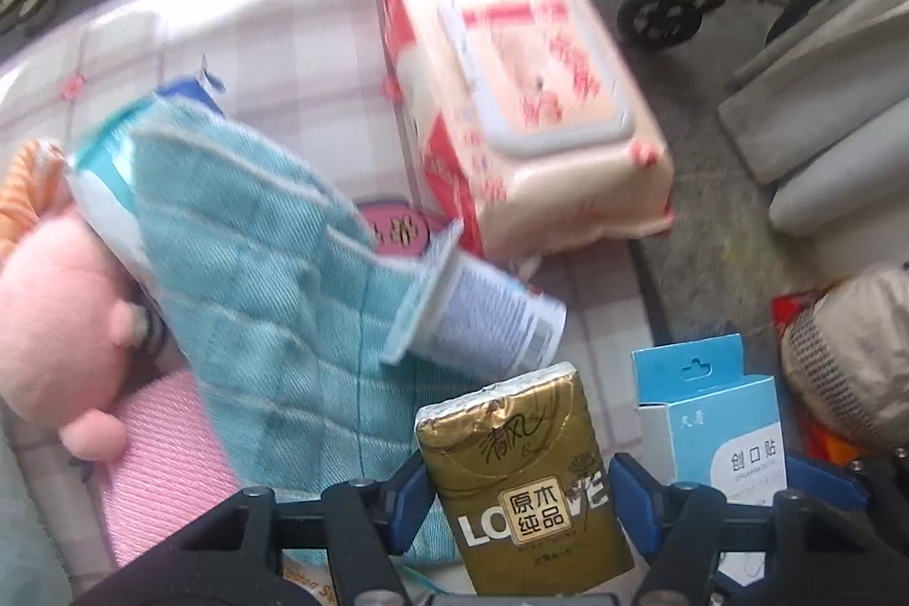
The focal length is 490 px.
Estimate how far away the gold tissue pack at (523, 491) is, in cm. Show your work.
Actual size ≈ 4.4 cm
Edges: (446, 515), (603, 468)
Apparent size = √((603 − 446)² + (515 − 468)²) = 164 px
Distance = focal length × actual size ÷ apparent size = 490 × 4.4 ÷ 164 = 13.1 cm
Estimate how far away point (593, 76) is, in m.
0.222
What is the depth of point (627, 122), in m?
0.223
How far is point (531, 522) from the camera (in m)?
0.124
